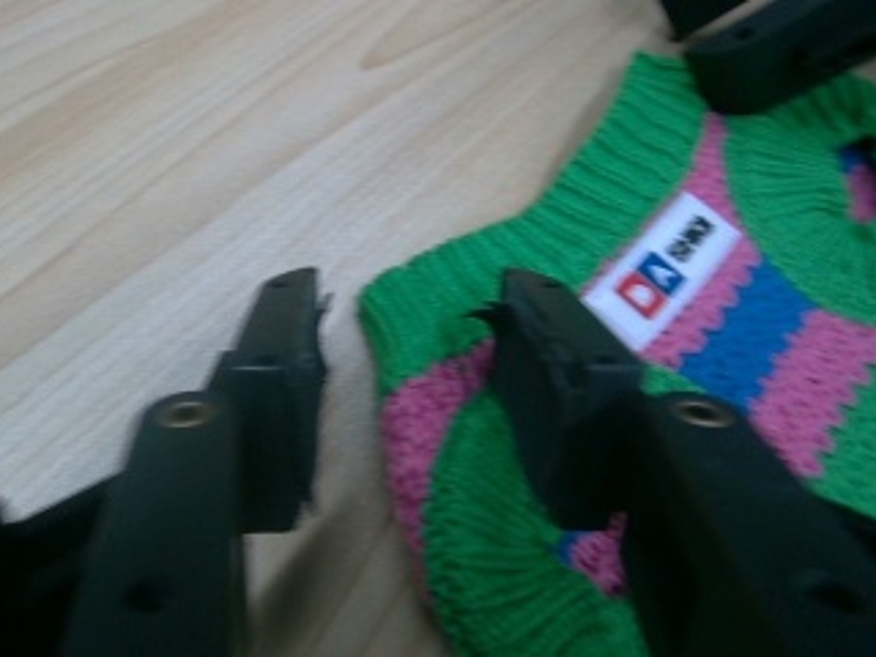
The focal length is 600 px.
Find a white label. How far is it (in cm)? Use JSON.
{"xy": [674, 255], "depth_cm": 11.0}
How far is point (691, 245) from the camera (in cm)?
11.2
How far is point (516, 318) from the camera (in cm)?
8.7
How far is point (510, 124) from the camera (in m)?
0.14
